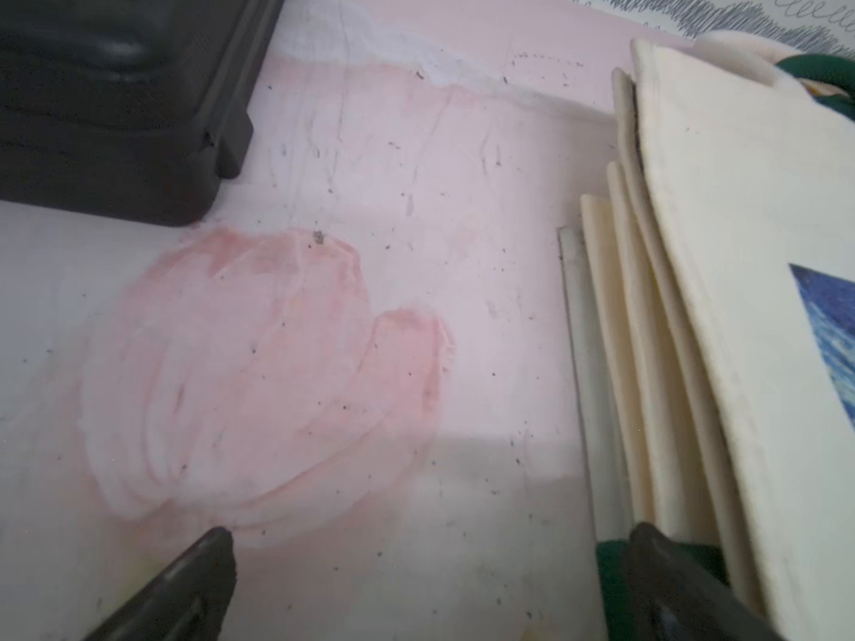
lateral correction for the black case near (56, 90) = left
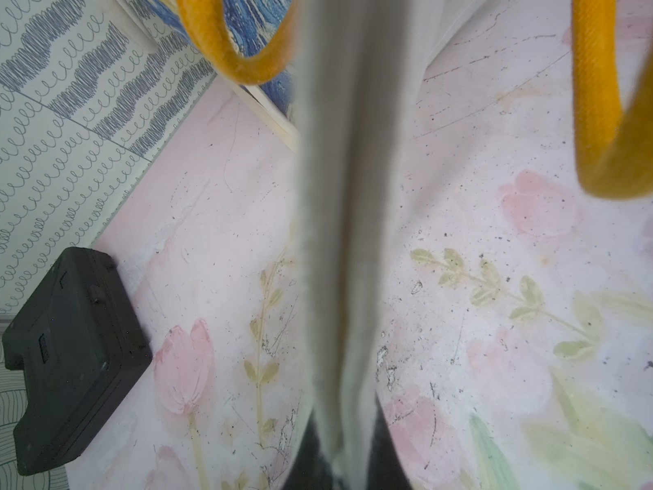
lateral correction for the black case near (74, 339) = left
